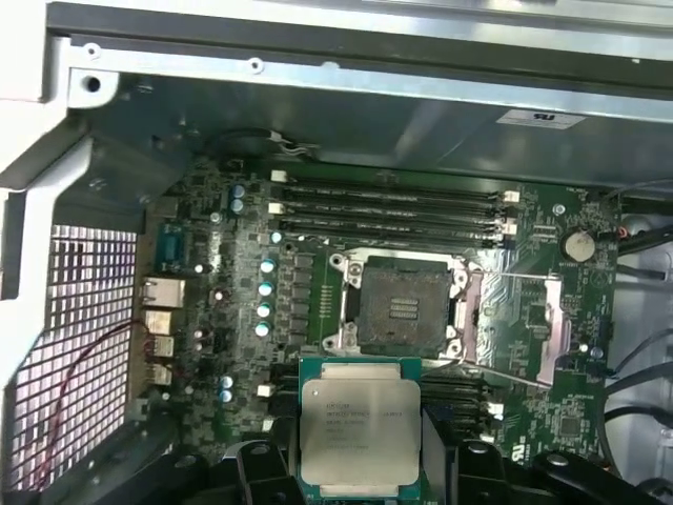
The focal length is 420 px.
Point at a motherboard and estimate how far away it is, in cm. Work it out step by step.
Location: (286, 262)
Edges: (143, 309), (611, 315)
Apparent span = sqrt((611 - 143)**2 + (315 - 309)**2) = 468 px
Physical span ~ 30.7 cm
Distance = focal length * physical span / apparent span = 420 * 30.7 / 468 = 27.6 cm
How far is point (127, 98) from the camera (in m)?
0.145
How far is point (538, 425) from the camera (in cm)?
28.3
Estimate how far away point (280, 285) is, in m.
0.278
